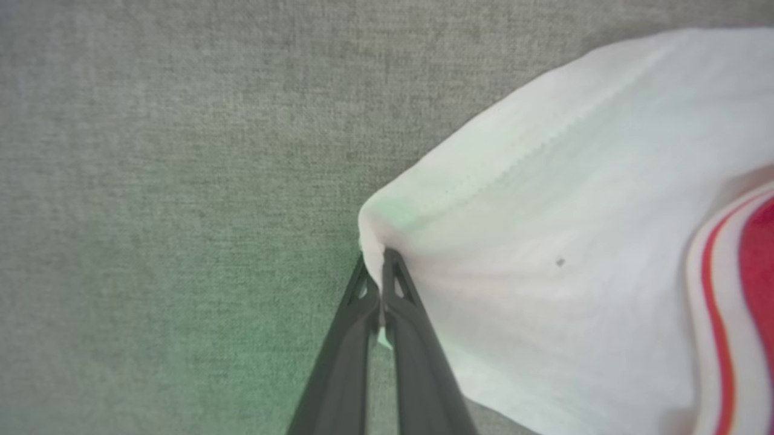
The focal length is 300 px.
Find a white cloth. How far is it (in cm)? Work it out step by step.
Location: (539, 219)
Edges: (360, 231), (693, 231)
Apparent span = 693 - 360 = 333 px
Physical span ≈ 9.5 cm
Distance = focal length * physical span / apparent span = 300 * 9.5 / 333 = 8.6 cm
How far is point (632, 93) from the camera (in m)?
0.071
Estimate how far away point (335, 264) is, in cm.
8.5
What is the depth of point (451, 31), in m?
0.075
